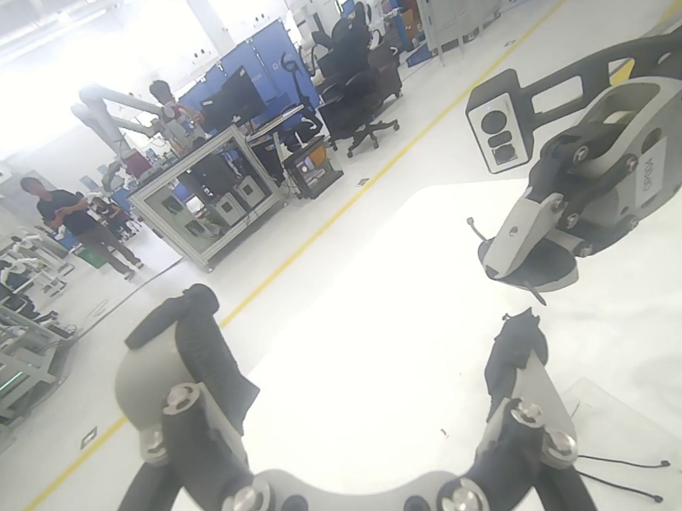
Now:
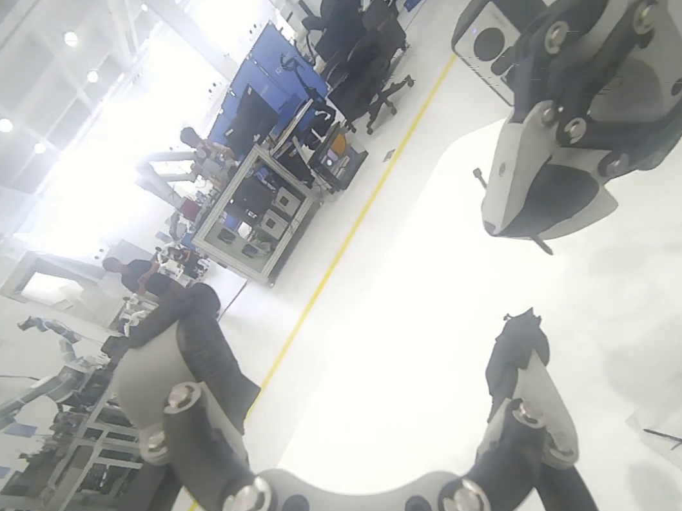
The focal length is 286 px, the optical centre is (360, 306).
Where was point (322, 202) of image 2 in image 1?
[287, 203]
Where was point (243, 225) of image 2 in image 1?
[194, 200]
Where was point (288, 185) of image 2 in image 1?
[256, 176]
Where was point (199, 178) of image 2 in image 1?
[158, 135]
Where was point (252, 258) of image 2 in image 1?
[195, 236]
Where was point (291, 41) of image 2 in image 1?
[295, 45]
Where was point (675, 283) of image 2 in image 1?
[567, 341]
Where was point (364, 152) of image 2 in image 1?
[340, 171]
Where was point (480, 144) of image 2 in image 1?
[447, 196]
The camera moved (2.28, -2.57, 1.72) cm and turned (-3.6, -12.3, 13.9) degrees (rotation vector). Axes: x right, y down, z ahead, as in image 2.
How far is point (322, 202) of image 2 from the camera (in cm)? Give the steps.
Match in image 1: (287, 203)
Lens distortion: small
Corrected for the turn = (287, 203) rotated by (3.6, 12.3, -13.9) degrees = (324, 200)
Shift in x = 324 − 322 = 2 px, too small to triangulate
Depth ≈ 334.1 cm
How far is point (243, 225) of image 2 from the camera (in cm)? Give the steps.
Match in image 1: (194, 200)
Lens distortion: small
Corrected for the turn = (194, 200) rotated by (3.6, 12.3, -13.9) degrees = (245, 224)
Shift in x = 245 − 243 = 2 px, too small to triangulate
Depth ≈ 334.4 cm
